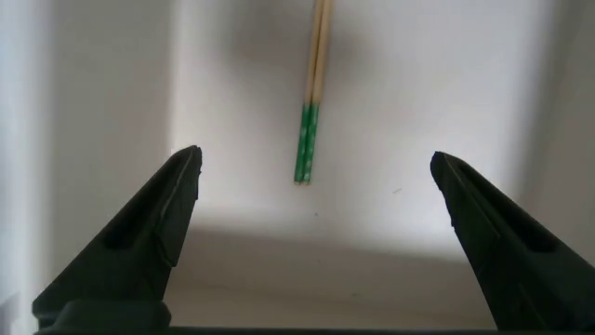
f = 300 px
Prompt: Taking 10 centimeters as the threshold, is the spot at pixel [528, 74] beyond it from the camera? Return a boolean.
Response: true

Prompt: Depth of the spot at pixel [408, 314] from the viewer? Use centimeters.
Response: around 28 centimeters

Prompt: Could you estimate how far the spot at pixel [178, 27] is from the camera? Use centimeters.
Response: around 27 centimeters

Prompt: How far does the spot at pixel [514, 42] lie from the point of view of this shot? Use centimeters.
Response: around 24 centimeters

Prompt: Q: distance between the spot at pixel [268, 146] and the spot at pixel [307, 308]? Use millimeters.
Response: around 155 millimeters

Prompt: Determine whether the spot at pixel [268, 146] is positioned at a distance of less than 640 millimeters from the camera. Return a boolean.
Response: true

